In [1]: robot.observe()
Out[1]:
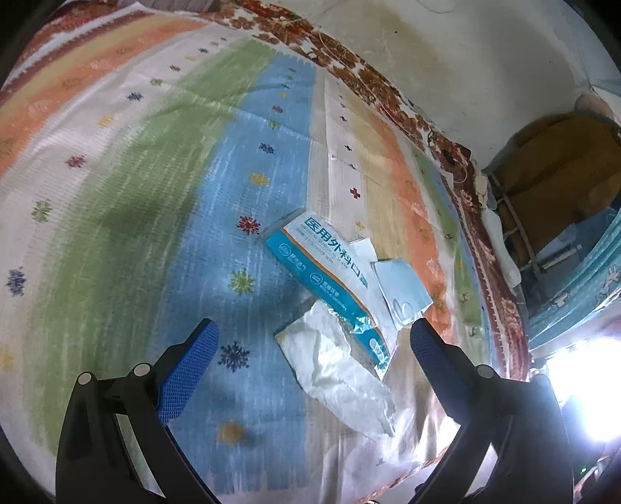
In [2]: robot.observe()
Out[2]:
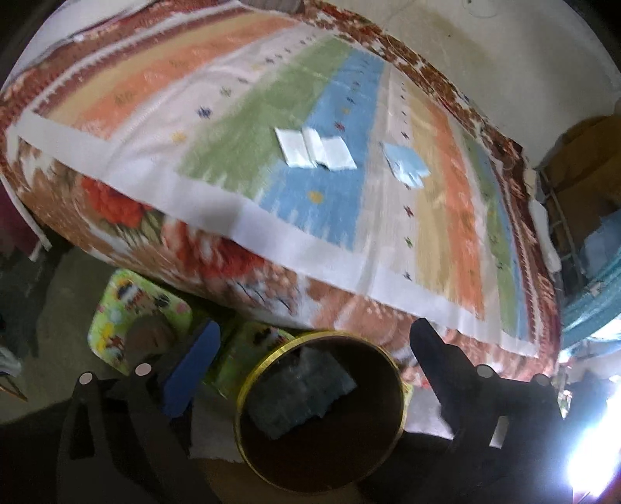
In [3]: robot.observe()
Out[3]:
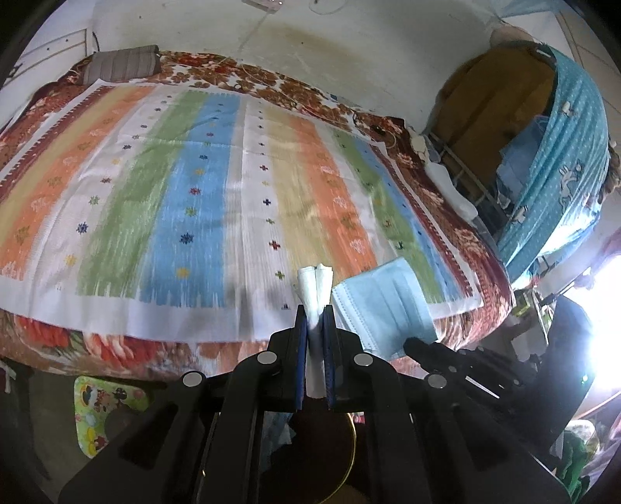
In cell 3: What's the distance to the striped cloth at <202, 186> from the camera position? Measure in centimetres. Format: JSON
{"estimate_cm": 40.3}
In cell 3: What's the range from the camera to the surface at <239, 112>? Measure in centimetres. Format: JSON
{"estimate_cm": 64.9}
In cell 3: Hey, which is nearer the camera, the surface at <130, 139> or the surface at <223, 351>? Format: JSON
{"estimate": "surface at <223, 351>"}
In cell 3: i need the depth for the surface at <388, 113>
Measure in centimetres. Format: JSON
{"estimate_cm": 119.9}
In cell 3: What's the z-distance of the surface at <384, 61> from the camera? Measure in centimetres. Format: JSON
{"estimate_cm": 91.8}
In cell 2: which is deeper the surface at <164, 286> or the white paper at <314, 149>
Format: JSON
{"estimate": "surface at <164, 286>"}
